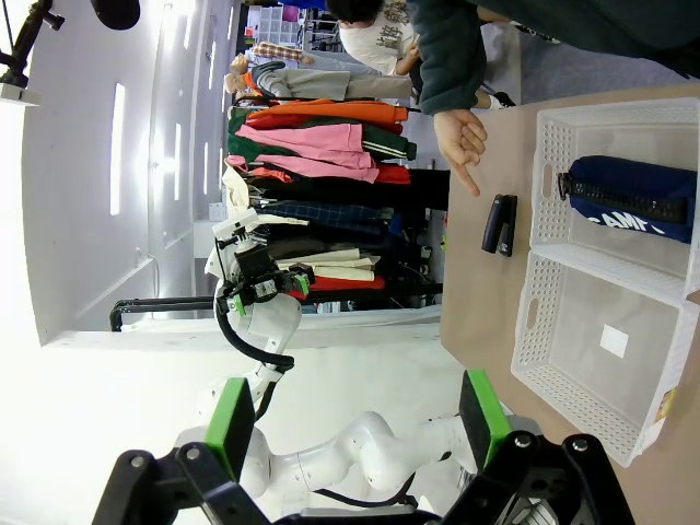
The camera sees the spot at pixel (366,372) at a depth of two hundred four centimetres.
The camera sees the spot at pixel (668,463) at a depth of thirty-five centimetres.
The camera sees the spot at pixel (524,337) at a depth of sixty centimetres.
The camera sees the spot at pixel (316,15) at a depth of six hundred fifty-seven centimetres.
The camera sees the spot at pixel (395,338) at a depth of two hundred nine centimetres.
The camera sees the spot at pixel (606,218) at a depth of forty-four centimetres.
